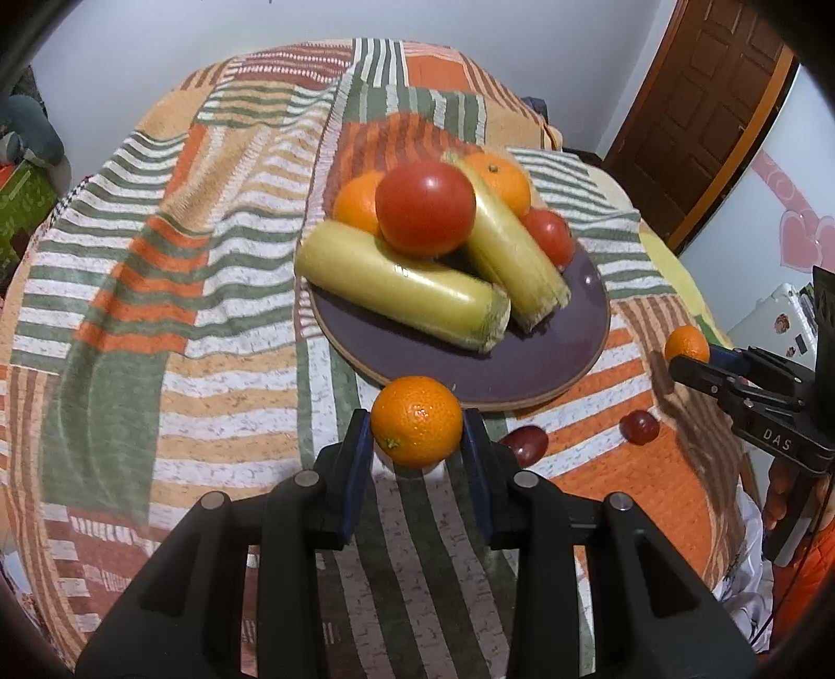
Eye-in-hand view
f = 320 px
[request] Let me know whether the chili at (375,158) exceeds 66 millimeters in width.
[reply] chili not found
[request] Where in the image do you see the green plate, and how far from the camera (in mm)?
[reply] not in the image
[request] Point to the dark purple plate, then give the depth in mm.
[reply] (522,376), 161 millimeters
